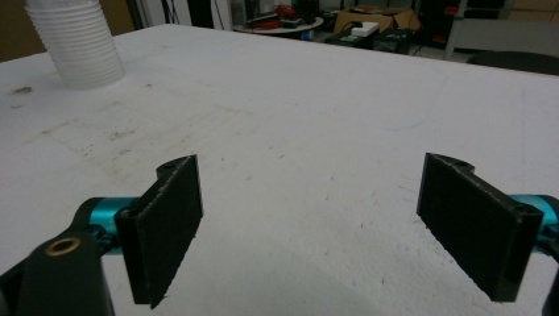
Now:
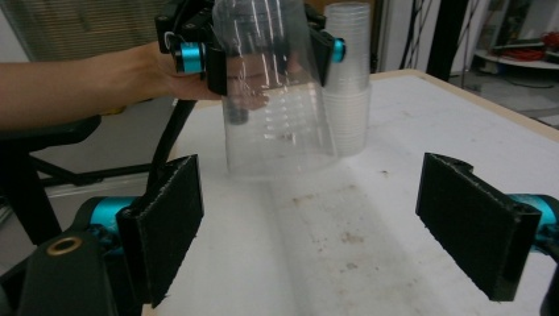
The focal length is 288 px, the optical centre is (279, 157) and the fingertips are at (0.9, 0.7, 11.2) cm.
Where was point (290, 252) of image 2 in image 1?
[47, 169]
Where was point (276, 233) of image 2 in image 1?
[23, 163]
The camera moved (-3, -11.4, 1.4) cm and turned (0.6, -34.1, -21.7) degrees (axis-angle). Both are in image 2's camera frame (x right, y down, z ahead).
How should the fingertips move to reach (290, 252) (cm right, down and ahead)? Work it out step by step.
Match in image 1: (47, 169)
Lens distortion: small
Corrected for the turn = (47, 169) rotated by (-0.6, 34.1, 21.7) degrees = (260, 130)
Shift in y = 130 − 252 = -122 px
Pixels from centre = 130 − 157 = -27 px
Depth = (focal length × move down − pixels from centre × move ahead) / shift = (288 × (-11.4) − (-27) × 1.4) / (-122) = (-3283.2 − (-37.8)) / (-122) = -3245.4 / (-122) = 26.6 cm
Right of the camera = (x − centre x) × depth / focal length = (290 − 279) × 26.6 / 288 = 1.0 cm
Down from the camera = (y − centre y) × depth / focal length = (252 − 157) × 26.6 / 288 = 8.8 cm
Offset = (right, down, depth) − fingertips = (1.0, 8.8, 26.6) − (0.9, 0.7, 11.2) = (0.1, 8.1, 15.4) cm
Between the fingers? no
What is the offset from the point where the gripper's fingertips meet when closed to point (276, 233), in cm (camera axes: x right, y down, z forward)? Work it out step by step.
Match in image 1: (23, 163)
Lens distortion: small
Corrected for the turn = (23, 163) rotated by (-0.6, 34.1, 21.7) degrees = (249, 120)
Shift in y = 120 − 233 = -113 px
Pixels from centre = 120 − 157 = -37 px
Depth = (focal length × move down − pixels from centre × move ahead) / shift = (288 × (-11.4) − (-37) × 1.4) / (-113) = (-3283.2 − (-51.8)) / (-113) = -3231.4 / (-113) = 28.6 cm
Right of the camera = (x − centre x) × depth / focal length = (276 − 279) × 28.6 / 288 = -0.3 cm
Down from the camera = (y − centre y) × depth / focal length = (233 − 157) × 28.6 / 288 = 7.5 cm
Offset = (right, down, depth) − fingertips = (-0.3, 7.5, 28.6) − (0.9, 0.7, 11.2) = (-1.2, 6.8, 17.4) cm
Between the fingers? no
